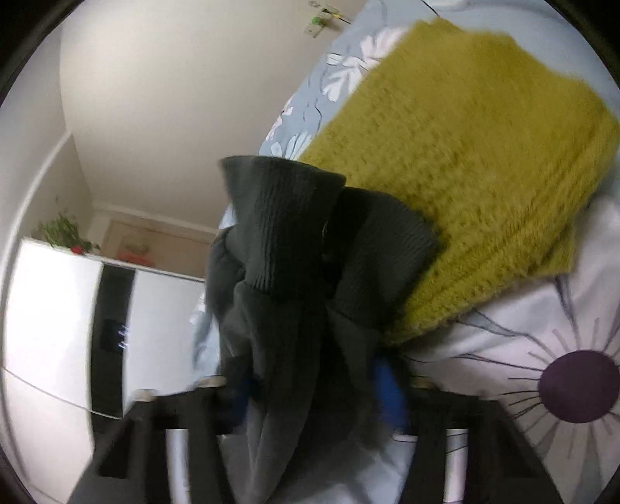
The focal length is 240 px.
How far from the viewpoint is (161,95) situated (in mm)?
1080

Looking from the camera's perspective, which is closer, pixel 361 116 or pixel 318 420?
pixel 318 420

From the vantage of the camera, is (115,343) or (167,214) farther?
(167,214)

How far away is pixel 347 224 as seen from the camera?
0.11 m

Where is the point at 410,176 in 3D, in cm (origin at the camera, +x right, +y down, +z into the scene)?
(4.9, -4.7, 10.7)

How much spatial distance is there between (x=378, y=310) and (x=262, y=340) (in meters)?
0.05

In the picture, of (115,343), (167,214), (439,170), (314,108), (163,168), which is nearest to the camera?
(439,170)

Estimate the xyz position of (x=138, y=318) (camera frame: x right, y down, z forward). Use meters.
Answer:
(-1.107, 0.302, 1.199)

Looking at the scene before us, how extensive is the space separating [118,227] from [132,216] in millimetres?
245

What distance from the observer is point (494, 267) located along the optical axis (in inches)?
2.66

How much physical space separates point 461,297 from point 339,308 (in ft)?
0.17

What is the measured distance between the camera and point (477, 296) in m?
0.07

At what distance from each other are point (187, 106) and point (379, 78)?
5.834 feet

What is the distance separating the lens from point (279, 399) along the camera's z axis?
9.1 centimetres

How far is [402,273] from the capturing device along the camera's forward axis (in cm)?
9.2

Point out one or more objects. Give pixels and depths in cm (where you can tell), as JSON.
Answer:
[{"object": "ribbed leg cuffs", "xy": [310, 232], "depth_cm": 9.6}, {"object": "white-and-black wardrobe", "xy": [78, 330]}, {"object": "wall socket", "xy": [318, 19]}, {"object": "folded olive-yellow sweater", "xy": [465, 163], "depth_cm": 7.9}]

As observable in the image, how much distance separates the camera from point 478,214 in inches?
2.86

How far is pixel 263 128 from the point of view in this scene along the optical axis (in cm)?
149.6
